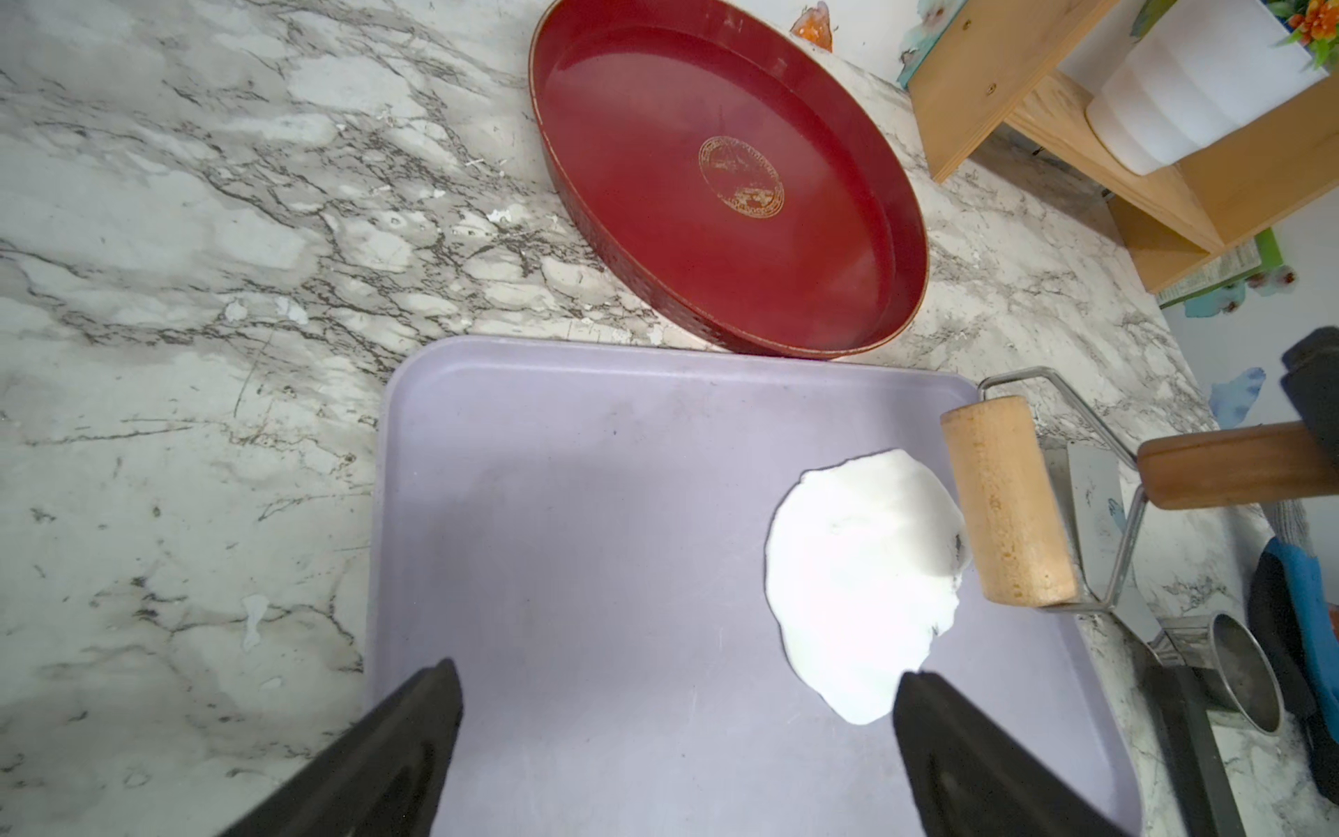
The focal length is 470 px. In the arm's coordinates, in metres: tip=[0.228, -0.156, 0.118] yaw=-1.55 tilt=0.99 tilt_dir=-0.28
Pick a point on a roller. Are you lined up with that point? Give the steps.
Roller: pixel (1005, 500)
Going straight down, the gripper lands at: (565, 685)
Gap right in the picture ≈ 0.182 m
Gap up in the picture ≈ 0.069 m
Picture right, in the arm's axes = (cos(yaw), sin(yaw)) = (cos(-1.55), sin(-1.55)) = (0.021, -1.000)
Picture up, in the arm's axes = (-sin(yaw), cos(yaw)) = (1.000, 0.021)
Move = gap right * picture right + gap up * picture up = 0.182 * (0.021, -1.000) + 0.069 * (1.000, 0.021) = (0.073, -0.181) m
New position = tip + move = (0.228, -0.156) + (0.073, -0.181) = (0.301, -0.337) m
Length of the move = sqrt(0.073^2 + (-0.181)^2) = 0.195 m
Lined up (within 0.02 m)? 0.195 >= 0.02, so no
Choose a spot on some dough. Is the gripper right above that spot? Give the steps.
Dough: pixel (864, 572)
Going straight down, the gripper lands at: (565, 685)
Gap right in the picture ≈ 0.156 m
Gap up in the picture ≈ 0.049 m
Picture right, in the arm's axes = (cos(yaw), sin(yaw)) = (cos(-1.55), sin(-1.55)) = (0.021, -1.000)
Picture up, in the arm's axes = (-sin(yaw), cos(yaw)) = (1.000, 0.021)
Move = gap right * picture right + gap up * picture up = 0.156 * (0.021, -1.000) + 0.049 * (1.000, 0.021) = (0.052, -0.155) m
New position = tip + move = (0.228, -0.156) + (0.052, -0.155) = (0.280, -0.311) m
Length of the move = sqrt(0.052^2 + (-0.155)^2) = 0.163 m
Lined up (within 0.02 m)? 0.163 >= 0.02, so no
